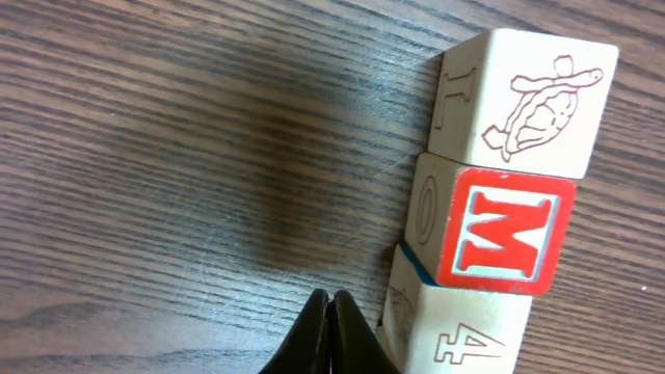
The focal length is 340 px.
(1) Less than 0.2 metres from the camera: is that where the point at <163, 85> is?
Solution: yes
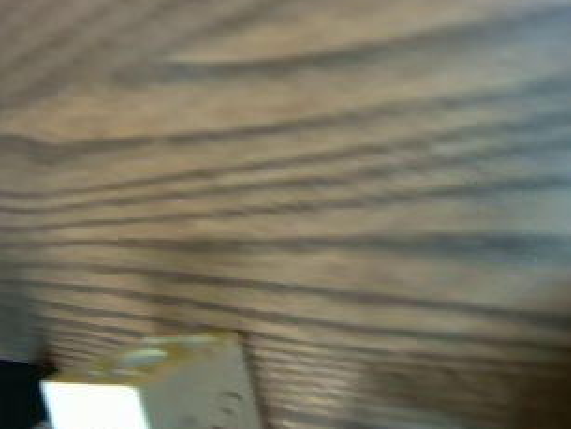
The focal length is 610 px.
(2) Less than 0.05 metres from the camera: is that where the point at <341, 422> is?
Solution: no
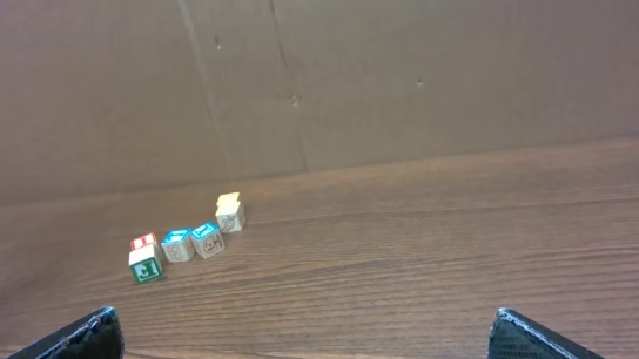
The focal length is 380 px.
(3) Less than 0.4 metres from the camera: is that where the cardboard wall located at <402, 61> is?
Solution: no
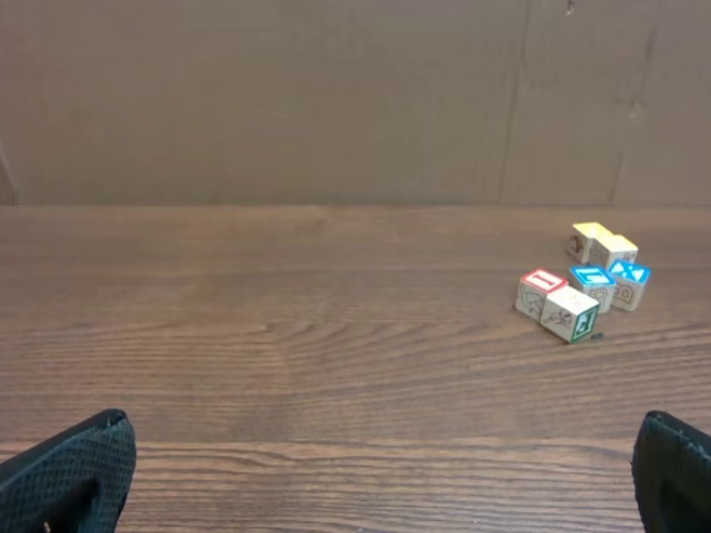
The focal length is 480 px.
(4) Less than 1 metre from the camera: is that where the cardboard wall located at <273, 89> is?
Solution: yes
